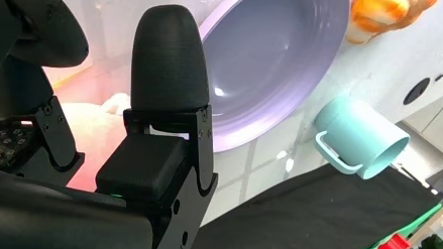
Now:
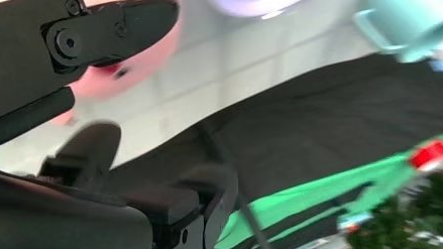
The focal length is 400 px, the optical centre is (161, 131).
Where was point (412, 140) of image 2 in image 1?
[373, 238]
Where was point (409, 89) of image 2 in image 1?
[361, 187]
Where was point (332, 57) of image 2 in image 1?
[294, 172]
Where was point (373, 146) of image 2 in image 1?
[339, 247]
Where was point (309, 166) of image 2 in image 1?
out of view
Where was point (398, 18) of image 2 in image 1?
[353, 140]
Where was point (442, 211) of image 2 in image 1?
out of view
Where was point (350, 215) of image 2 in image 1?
out of view
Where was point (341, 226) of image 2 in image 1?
out of view
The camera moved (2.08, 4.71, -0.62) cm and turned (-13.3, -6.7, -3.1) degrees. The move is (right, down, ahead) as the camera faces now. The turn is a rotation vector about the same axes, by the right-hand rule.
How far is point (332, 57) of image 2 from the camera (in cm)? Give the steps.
Match in image 1: (294, 172)
Lens distortion: small
With the camera's turn undone = (294, 172) rotated by (13.3, 6.7, 3.1) degrees = (349, 87)
Disparity in y = 87 - 57 = 30 px
Pixels from centre = 87 - 131 = -44 px
Depth = (focal length * move down - pixels from centre * move ahead) / disparity = (400 * 4.71 - (-44) * (-0.62)) / 30 = (1884 - 27.28) / 30 = 1856.72 / 30 = 61.9 cm
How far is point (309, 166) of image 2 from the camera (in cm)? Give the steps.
Match in image 1: out of view, so can't triangulate
Estimated depth ~ 88.2 cm
